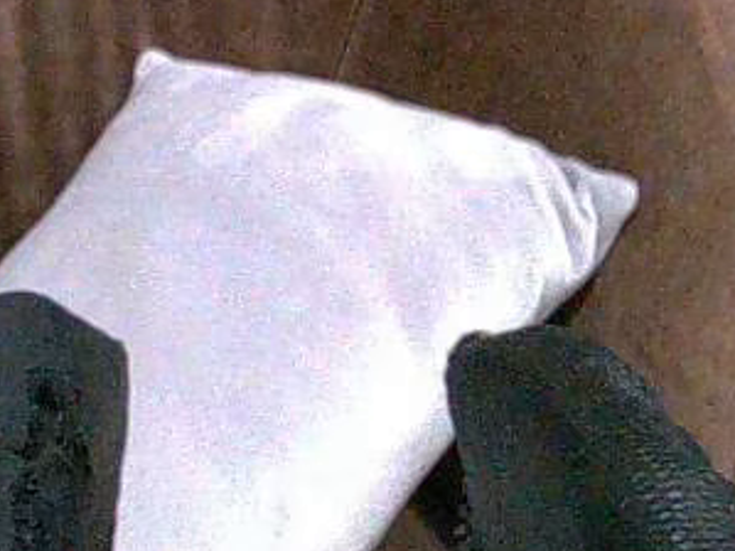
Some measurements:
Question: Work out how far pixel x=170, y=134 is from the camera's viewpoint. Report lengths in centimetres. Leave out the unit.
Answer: 44.4

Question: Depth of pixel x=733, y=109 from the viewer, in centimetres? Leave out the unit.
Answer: 40.8

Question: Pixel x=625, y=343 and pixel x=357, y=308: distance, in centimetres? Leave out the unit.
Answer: 11.3

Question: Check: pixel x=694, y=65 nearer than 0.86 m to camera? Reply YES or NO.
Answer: YES

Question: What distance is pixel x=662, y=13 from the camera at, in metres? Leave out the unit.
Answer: 0.427

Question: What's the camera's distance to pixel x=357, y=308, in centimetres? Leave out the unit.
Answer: 37.7

